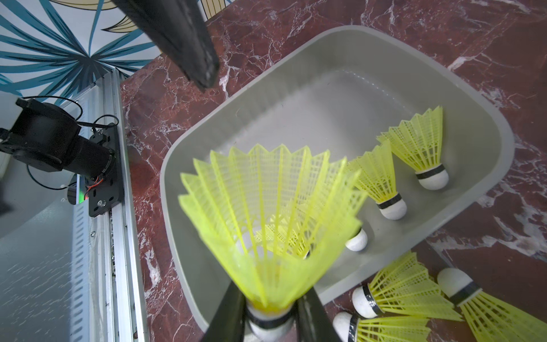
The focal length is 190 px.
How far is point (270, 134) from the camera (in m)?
0.313
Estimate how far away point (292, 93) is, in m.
0.321
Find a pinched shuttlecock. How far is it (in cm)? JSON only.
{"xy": [375, 163], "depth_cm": 20.1}
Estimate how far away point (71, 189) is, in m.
0.410
